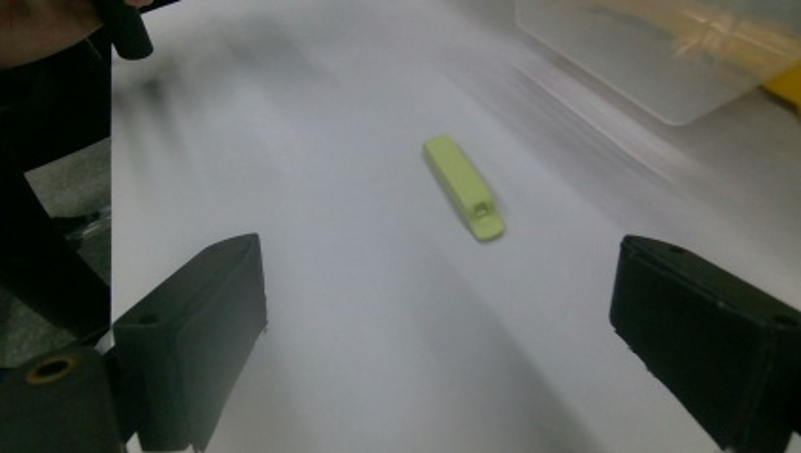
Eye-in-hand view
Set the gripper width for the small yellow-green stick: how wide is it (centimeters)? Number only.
1.8

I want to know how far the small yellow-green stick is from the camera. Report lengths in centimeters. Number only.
18.7

